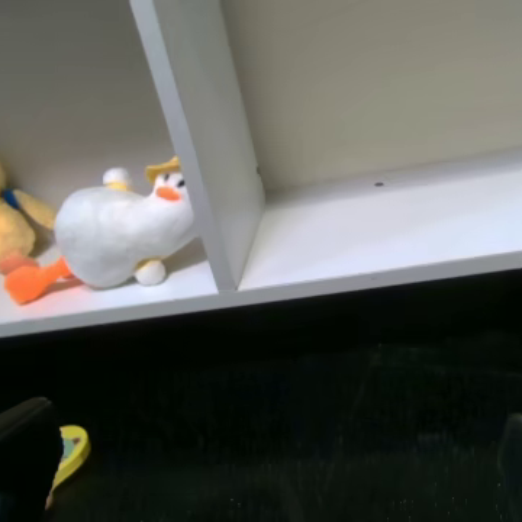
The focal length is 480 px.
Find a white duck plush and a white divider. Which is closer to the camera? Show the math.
White duck plush: pixel (122, 229), depth ≈ 33.4 cm
White divider: pixel (180, 23), depth ≈ 28.2 cm
Depths: 28.2 < 33.4
Answer: white divider
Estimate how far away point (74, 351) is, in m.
0.454
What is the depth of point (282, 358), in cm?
38.6
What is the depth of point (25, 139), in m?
0.446
